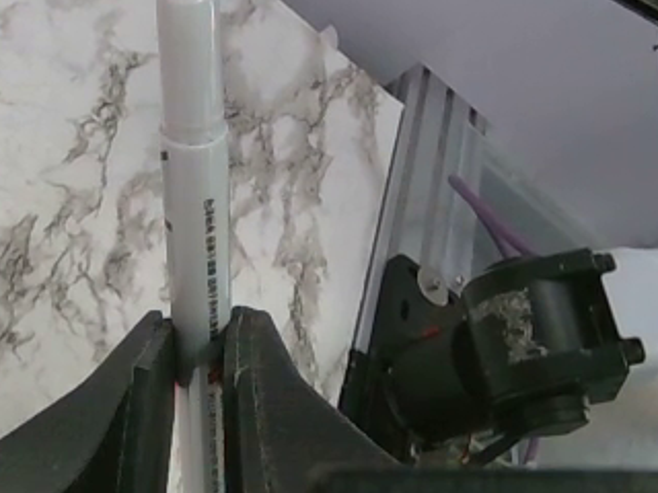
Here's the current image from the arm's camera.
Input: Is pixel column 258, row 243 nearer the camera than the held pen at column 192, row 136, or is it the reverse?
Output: In the comparison between pixel column 258, row 243 and the held pen at column 192, row 136, the closer to the camera is the held pen at column 192, row 136.
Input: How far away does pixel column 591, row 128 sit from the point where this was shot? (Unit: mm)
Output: The distance from the camera to pixel column 591, row 128 is 718 mm.
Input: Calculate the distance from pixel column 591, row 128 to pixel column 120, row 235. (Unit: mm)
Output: The straight-line distance between pixel column 591, row 128 and pixel column 120, row 235 is 458 mm.
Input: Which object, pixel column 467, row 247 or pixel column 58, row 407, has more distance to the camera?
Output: Of pixel column 467, row 247 and pixel column 58, row 407, the one sitting further away is pixel column 467, row 247.
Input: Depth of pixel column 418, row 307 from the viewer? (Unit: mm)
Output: In this image, the depth of pixel column 418, row 307 is roughly 556 mm.
